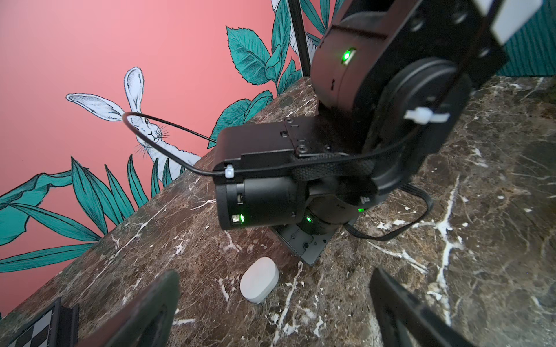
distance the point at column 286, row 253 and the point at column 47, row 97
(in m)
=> 0.579
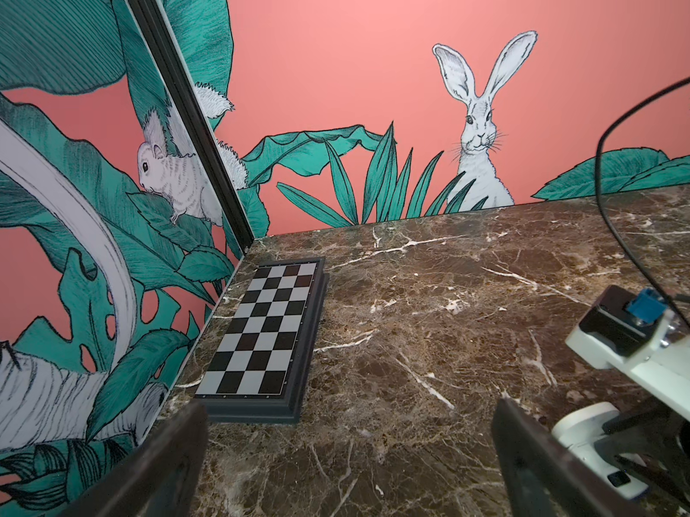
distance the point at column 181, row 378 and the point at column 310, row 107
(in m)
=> 0.482
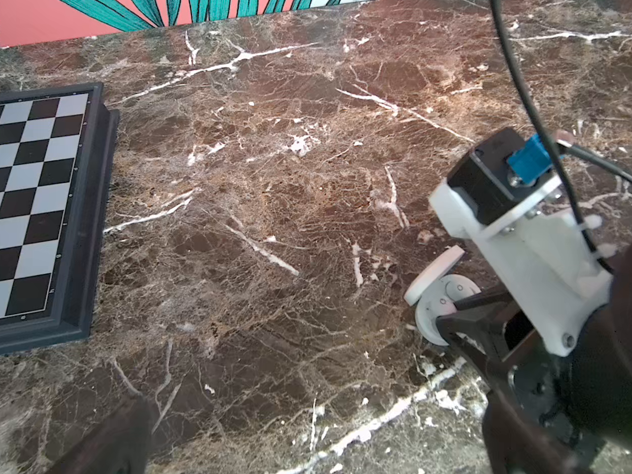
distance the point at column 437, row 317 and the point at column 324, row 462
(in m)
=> 0.125
